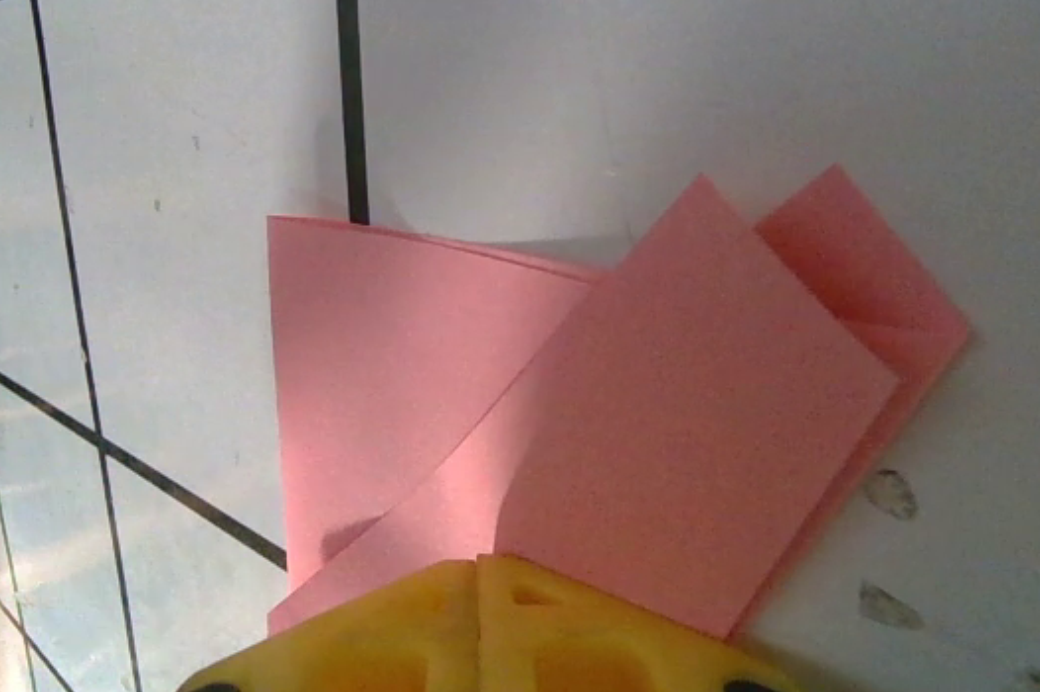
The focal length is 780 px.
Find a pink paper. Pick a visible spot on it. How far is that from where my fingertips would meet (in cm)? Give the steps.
Where the fingertips would meet: pixel (477, 601), depth ≈ 9.3 cm
Pink paper: pixel (679, 428), depth ≈ 7.0 cm
Forward = object depth − fingertip depth = 7.0 − 9.3 = -2.3 cm
Right of the fingertips ≈ 1.7 cm
Down from the fingertips ≈ -2.4 cm
Straight-line distance = √(forward² + right² + down²) = √((-2.3)² + 1.7² + (-2.4)²) = 3.7 cm
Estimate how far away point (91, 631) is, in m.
0.21
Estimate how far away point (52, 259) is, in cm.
17.7
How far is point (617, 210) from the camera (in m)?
0.07
